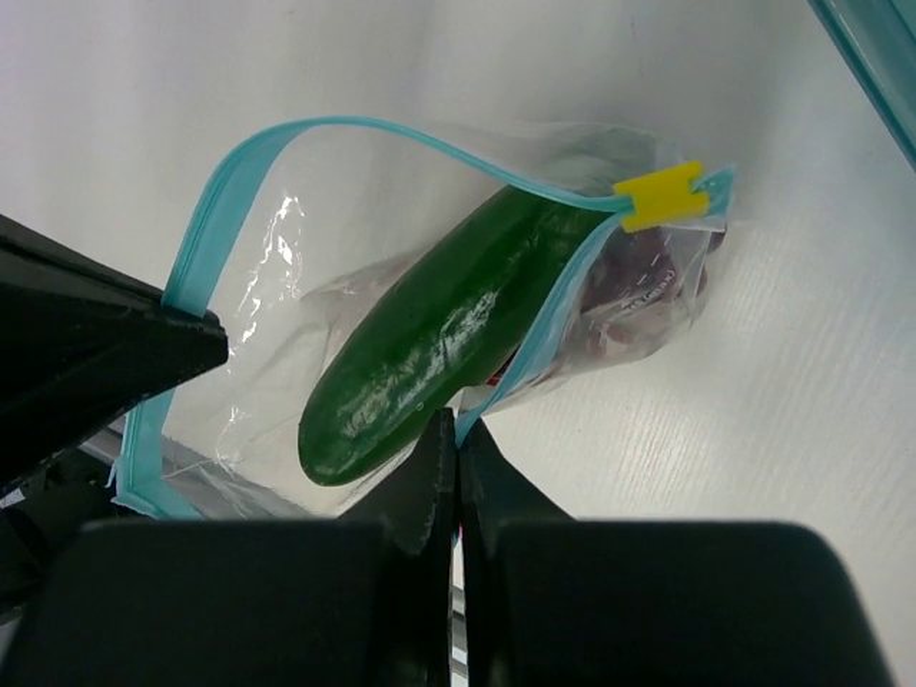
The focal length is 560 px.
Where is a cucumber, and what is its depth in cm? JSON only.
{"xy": [460, 311], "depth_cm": 18.7}
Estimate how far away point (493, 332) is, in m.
0.19
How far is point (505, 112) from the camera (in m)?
0.28
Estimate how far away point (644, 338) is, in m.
0.26
